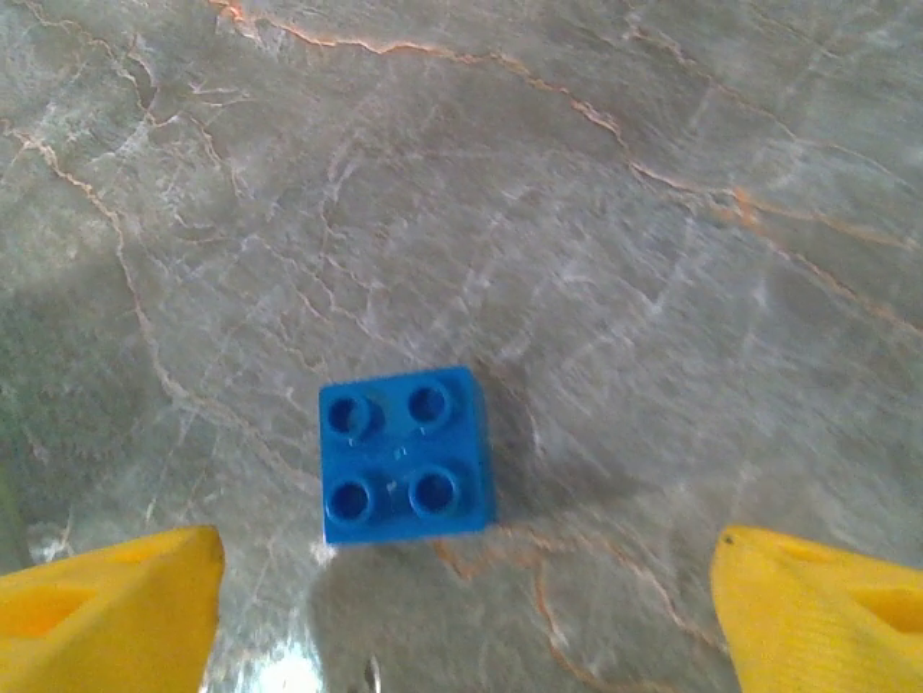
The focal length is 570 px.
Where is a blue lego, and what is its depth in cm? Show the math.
Pixel: (405, 454)
Edge pixels: (394, 376), (412, 538)
Span in the image = sqrt((412 - 394)^2 + (538 - 376)^2) = 163 px
True span ≈ 3.1 cm
Depth = focal length * true span / span in the image = 570 * 3.1 / 163 = 10.8 cm
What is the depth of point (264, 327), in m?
0.143
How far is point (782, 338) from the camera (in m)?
0.121
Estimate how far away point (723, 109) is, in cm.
13.8
